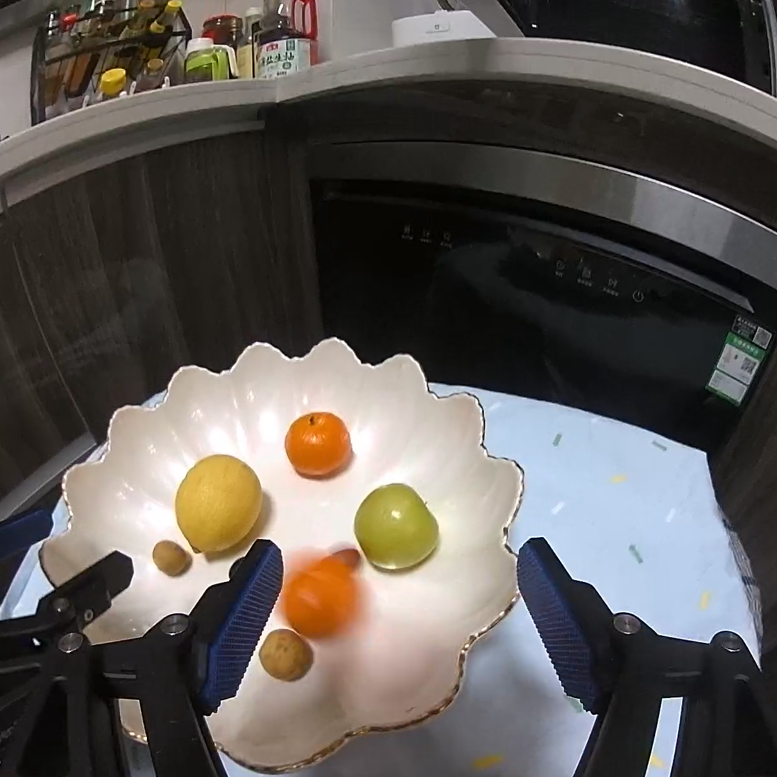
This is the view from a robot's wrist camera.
Q1. is the white scalloped bowl at (149, 419) left or right of the green fruit at (396, 525) in this picture?
(A) left
(B) right
A1. (A)

Q2. Is the green fruit at (396, 525) too big across to fit between gripper fingers set to 2 cm?
(A) Yes
(B) No
A2. (A)

Q3. Which way along the image's horizontal axis does the lemon need to go to meet the green fruit at (396, 525)? Select left or right.
(A) left
(B) right
A3. (B)

